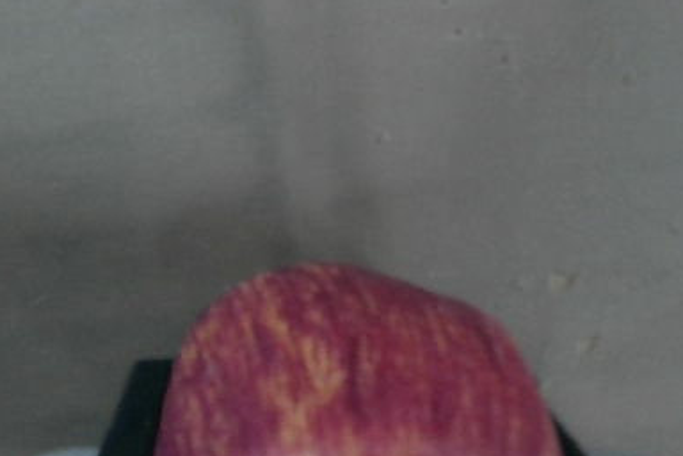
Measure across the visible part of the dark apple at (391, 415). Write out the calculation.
Actual size ≈ 5.5 cm
Opposite edges: (162, 415), (548, 415)
Apparent size = 548 - 162 = 386 px
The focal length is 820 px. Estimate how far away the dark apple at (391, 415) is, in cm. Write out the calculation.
Depth = focal length × actual size / apparent size = 820 × 5.5 / 386 = 11.7 cm
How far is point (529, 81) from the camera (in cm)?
14.5
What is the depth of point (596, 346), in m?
0.153
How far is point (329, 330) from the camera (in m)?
0.117
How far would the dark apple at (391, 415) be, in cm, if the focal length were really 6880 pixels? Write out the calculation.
Depth = focal length × actual size / apparent size = 6880 × 5.5 / 386 = 98.0 cm
